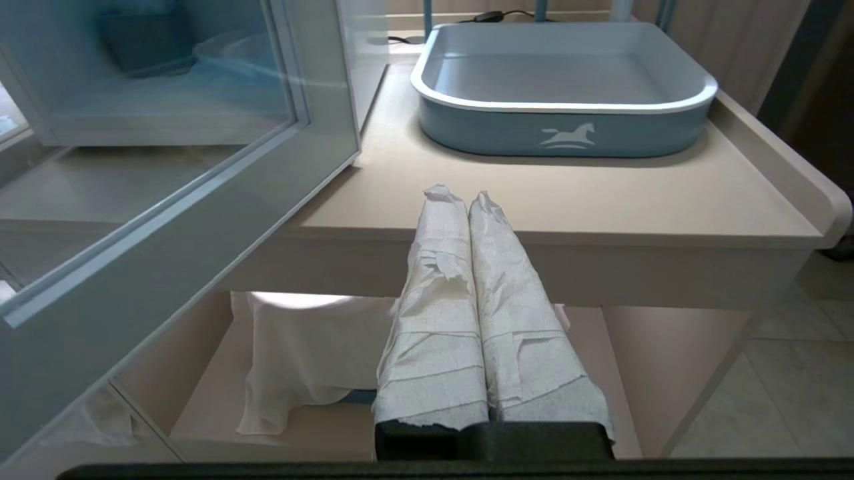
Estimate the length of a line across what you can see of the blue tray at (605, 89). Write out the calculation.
Physical size ≈ 33.1 cm
Endpoints: (415, 89), (717, 89)
Size in pixels = 717 - 415 = 302 px
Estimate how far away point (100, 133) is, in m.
0.502
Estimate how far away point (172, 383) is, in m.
0.781
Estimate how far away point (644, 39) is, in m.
0.681
